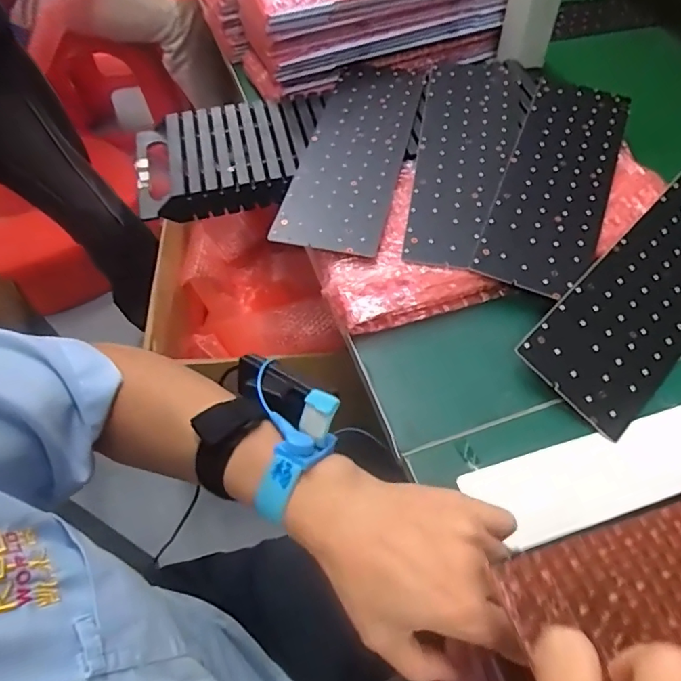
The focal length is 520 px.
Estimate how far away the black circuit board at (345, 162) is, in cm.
51.1
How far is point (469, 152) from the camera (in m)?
0.496
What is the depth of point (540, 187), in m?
0.479
